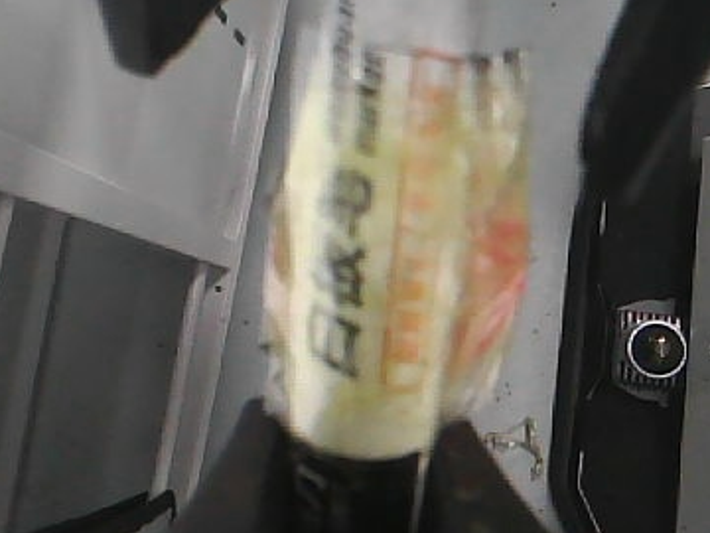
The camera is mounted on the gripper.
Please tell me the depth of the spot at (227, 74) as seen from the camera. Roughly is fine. ~61 centimetres.
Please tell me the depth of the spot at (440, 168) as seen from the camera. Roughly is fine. ~9 centimetres.
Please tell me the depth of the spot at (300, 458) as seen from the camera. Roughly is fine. ~10 centimetres.
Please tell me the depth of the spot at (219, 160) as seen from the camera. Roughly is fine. ~61 centimetres.
